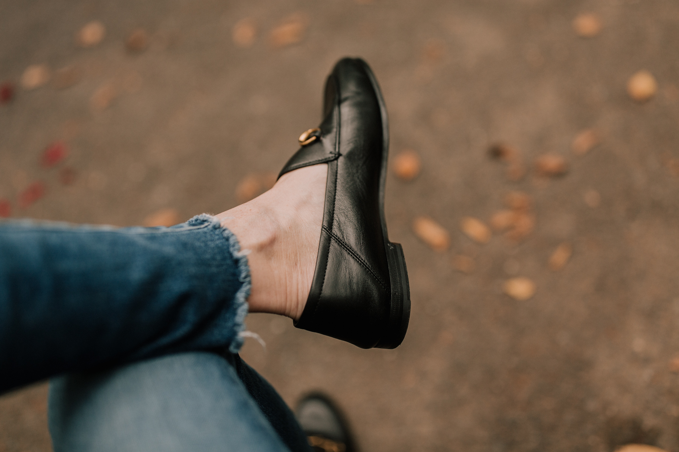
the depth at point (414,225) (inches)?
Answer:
23.6 in.
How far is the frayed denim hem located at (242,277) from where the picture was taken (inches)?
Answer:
13.3 in.
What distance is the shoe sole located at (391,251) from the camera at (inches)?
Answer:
17.9 in.
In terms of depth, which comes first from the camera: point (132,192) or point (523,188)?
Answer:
Point (523,188).
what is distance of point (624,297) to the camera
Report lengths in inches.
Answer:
21.1 in.
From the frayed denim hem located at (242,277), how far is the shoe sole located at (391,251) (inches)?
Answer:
6.7 in.
